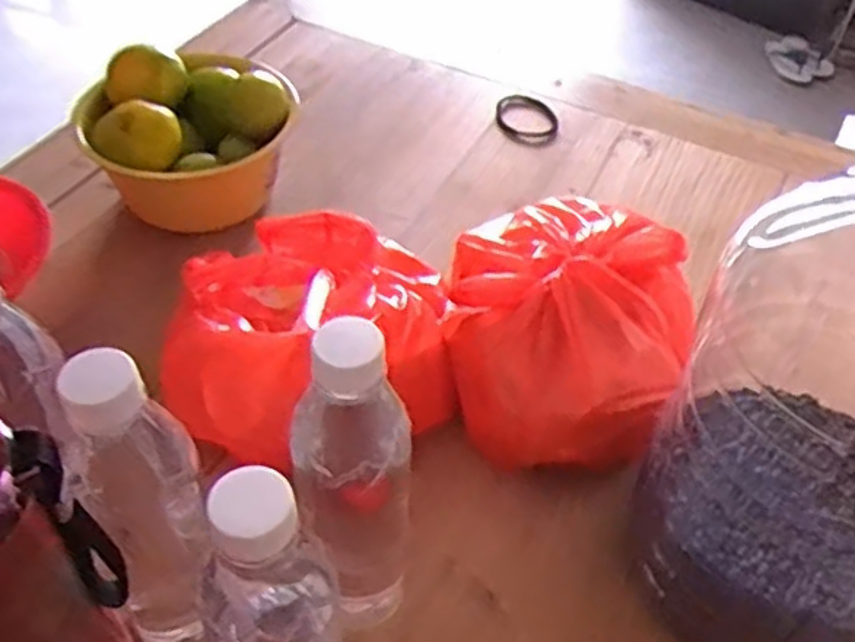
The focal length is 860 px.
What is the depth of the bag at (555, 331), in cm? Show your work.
Endpoints: (572, 195), (572, 465)
True size: about 19.7 cm
Size in pixels = 465 - 195 = 270 px
Distance from the camera = focal length * true size / size in pixels = 860 * 19.7 / 270 = 62.7 cm
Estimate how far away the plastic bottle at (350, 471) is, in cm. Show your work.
Endpoints: (350, 317), (350, 628)
True size: about 16.6 cm
Size in pixels = 628 - 317 = 311 px
Distance from the camera = focal length * true size / size in pixels = 860 * 16.6 / 311 = 45.9 cm
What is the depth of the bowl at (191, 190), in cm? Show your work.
Endpoints: (69, 116), (297, 116)
True size: about 20.7 cm
Size in pixels = 297 - 69 = 228 px
Distance from the camera = focal length * true size / size in pixels = 860 * 20.7 / 228 = 78.1 cm
